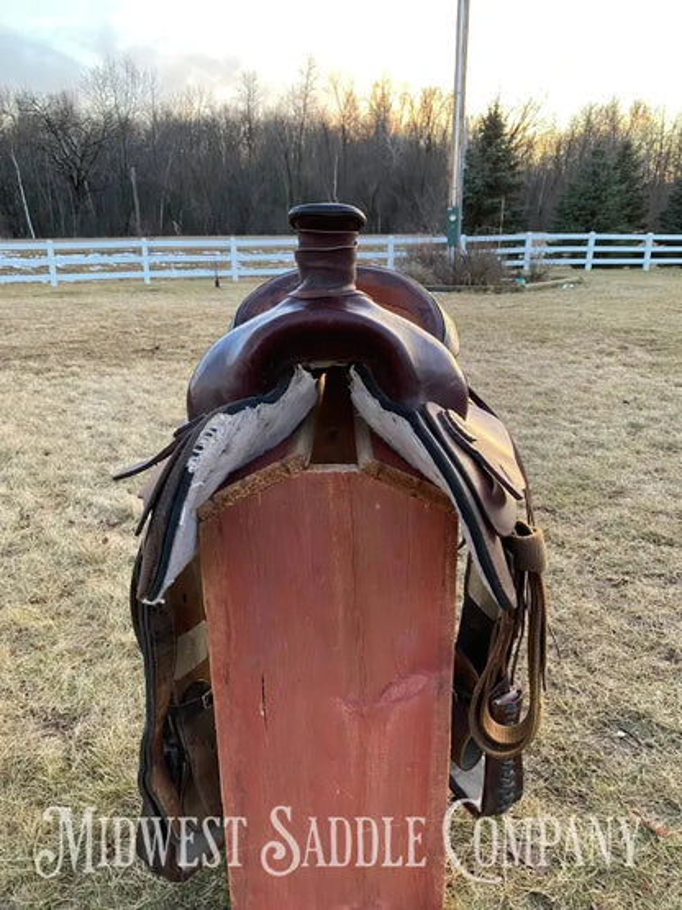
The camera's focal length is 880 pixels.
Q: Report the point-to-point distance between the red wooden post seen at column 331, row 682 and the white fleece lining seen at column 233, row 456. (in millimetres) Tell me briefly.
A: I get 318 millimeters.
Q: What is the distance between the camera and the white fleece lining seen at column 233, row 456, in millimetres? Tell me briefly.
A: The camera is 922 millimeters from the white fleece lining seen at column 233, row 456.
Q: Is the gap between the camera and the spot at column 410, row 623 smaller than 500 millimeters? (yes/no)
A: No.
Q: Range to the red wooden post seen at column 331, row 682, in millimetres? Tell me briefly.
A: Roughly 1053 millimeters from the viewpoint.
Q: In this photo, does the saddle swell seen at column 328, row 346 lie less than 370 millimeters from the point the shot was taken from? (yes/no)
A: No.
